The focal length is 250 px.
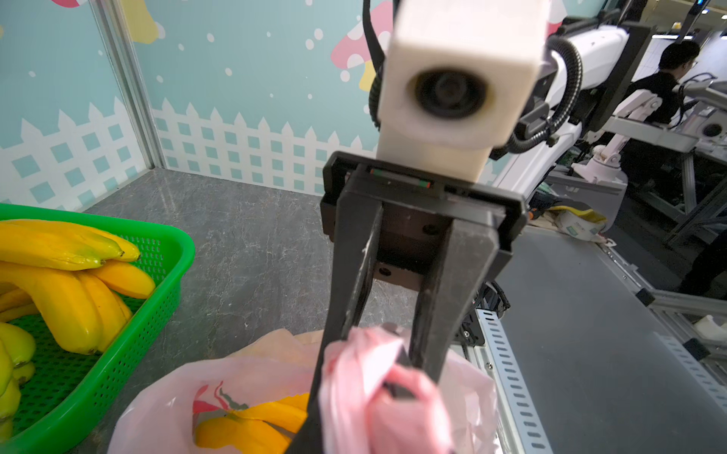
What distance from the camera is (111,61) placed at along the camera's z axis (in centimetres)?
56.3

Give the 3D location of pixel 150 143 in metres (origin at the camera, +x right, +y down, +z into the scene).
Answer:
(-0.579, -0.190, 0.678)

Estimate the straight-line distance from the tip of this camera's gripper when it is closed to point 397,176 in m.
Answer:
0.076

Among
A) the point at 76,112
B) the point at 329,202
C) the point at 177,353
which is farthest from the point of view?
the point at 76,112

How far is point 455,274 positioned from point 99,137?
812mm

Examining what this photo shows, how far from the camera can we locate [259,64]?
58.1 centimetres

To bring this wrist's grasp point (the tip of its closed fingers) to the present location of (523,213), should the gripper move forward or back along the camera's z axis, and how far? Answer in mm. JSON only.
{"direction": "forward", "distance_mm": 22}

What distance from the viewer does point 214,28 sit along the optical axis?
21.60 inches

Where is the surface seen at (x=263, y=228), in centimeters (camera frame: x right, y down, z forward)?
(-22.7, 1.8, 55.9)

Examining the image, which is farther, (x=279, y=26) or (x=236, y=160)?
(x=236, y=160)

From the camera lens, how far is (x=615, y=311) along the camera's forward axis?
533 millimetres

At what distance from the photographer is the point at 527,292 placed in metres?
0.537

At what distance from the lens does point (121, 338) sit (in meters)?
0.255

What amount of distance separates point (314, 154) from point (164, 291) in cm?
47.2

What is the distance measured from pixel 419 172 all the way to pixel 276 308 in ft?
1.218

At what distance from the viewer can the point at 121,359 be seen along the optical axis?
27.1 centimetres

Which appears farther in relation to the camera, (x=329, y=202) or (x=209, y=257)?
(x=209, y=257)

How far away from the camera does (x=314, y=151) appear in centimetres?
68.5

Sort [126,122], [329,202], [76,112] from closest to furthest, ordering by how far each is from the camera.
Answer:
[329,202]
[76,112]
[126,122]

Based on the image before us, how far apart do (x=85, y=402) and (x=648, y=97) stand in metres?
1.536

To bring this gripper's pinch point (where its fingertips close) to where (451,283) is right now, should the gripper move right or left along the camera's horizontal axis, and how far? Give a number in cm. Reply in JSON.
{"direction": "right", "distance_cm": 3.2}

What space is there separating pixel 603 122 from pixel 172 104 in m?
0.875

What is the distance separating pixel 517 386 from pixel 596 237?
578 millimetres

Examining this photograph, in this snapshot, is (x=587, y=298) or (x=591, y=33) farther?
(x=587, y=298)

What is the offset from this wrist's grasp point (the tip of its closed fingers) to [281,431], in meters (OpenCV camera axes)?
(-0.086, 0.148, 0.159)

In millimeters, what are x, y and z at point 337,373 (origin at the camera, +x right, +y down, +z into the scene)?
(-8, 39, 69)

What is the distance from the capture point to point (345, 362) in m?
0.071
